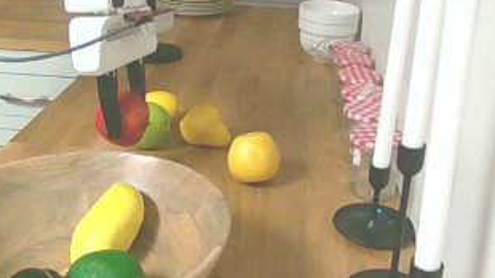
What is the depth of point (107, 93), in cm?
83.6
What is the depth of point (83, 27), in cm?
77.7
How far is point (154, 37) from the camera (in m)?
0.944
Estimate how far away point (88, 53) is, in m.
0.777
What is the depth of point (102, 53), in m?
0.790
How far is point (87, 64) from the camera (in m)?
0.779
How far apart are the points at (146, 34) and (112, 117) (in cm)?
14.0
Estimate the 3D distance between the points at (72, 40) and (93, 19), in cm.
3.7
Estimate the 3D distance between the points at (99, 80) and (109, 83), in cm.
1.4
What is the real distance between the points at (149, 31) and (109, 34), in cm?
12.1
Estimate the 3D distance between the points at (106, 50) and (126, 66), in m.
0.116
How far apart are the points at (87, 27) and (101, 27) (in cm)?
1.8
